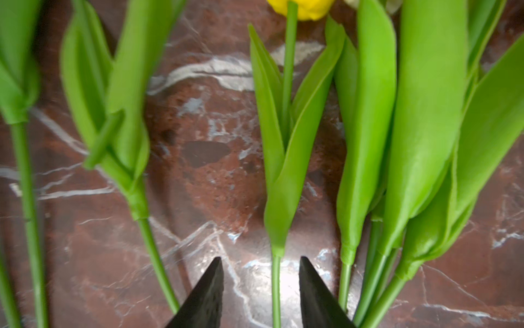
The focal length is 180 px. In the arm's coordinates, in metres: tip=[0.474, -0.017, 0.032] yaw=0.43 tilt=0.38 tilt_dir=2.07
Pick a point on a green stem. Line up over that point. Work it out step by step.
Green stem: at (162, 278)
Spot straight below the gripper: (260, 247)
Error right in the image ≈ -0.056 m
Error up in the image ≈ -0.012 m
Image right, in the arm's axes = (cos(yaw), sin(yaw)) = (cos(0.43), sin(0.43)) = (0.909, 0.417)
Image up, in the arm's axes = (-sin(yaw), cos(yaw)) = (-0.417, 0.909)
Move = error right × image right + error up × image up = -0.056 × (0.909, 0.417) + (-0.012) × (-0.417, 0.909) = (-0.046, -0.034) m
New position = tip + move = (0.474, -0.017) + (-0.046, -0.034) = (0.428, -0.051) m
Distance to move = √((-0.046)² + (-0.034)²) = 0.057 m
Already lined up (within 0.02 m)? 0.057 ≥ 0.02, so no
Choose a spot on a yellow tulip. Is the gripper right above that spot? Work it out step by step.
Yellow tulip: at (310, 14)
Spot straight below the gripper: (260, 247)
Error right in the image ≈ 0.024 m
Error up in the image ≈ 0.117 m
Image right, in the arm's axes = (cos(yaw), sin(yaw)) = (cos(0.43), sin(0.43)) = (0.909, 0.417)
Image up, in the arm's axes = (-sin(yaw), cos(yaw)) = (-0.417, 0.909)
Move = error right × image right + error up × image up = 0.024 × (0.909, 0.417) + 0.117 × (-0.417, 0.909) = (-0.027, 0.116) m
New position = tip + move = (0.474, -0.017) + (-0.027, 0.116) = (0.447, 0.099) m
Distance to move = √((-0.027)² + 0.116²) = 0.119 m
Lined up (within 0.02 m)? 0.119 ≥ 0.02, so no
